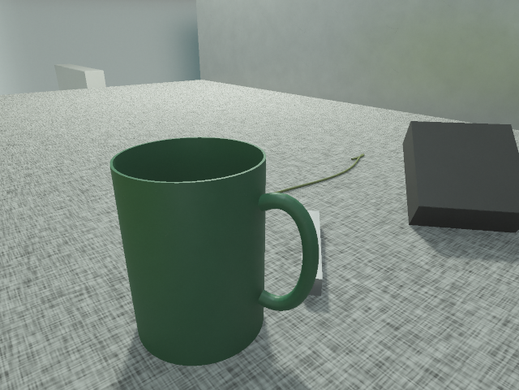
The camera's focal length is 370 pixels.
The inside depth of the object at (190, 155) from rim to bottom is 11.8 centimeters.
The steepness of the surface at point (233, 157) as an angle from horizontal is 90°.
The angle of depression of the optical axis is 23°.
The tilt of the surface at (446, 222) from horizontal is 54°.
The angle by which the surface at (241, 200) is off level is 90°.
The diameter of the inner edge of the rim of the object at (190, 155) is 9.1 centimeters.
